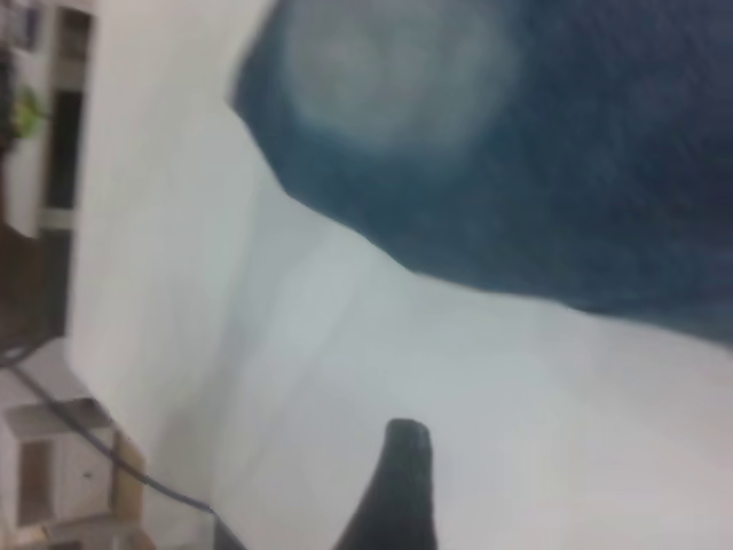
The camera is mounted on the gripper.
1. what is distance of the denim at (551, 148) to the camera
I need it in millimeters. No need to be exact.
265 mm
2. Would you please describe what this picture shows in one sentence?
A blurry close-up shows a piece of dark blue fabric with a paler patch lying on a white surface, with a dark gripper tip at the bottom edge and a cable and furniture off to the left.
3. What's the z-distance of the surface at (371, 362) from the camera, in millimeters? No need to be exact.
395 mm
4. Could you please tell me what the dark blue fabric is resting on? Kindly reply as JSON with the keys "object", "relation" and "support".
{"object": "dark blue fabric", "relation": "on", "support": "white surface"}
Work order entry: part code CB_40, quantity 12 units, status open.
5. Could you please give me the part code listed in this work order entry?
CB_40
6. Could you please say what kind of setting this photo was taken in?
It appears to be an indoor room with a white tabletop and some furniture in the background.
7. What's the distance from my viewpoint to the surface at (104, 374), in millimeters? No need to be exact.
768 mm
